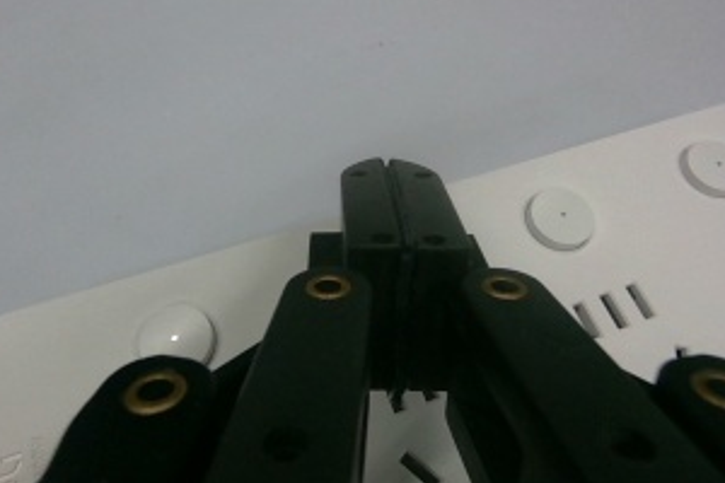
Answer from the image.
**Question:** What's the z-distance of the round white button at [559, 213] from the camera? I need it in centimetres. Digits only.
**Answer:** 11.7

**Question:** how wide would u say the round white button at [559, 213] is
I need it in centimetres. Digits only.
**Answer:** 1.5

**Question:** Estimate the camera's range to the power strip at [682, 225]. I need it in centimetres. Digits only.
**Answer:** 11.8

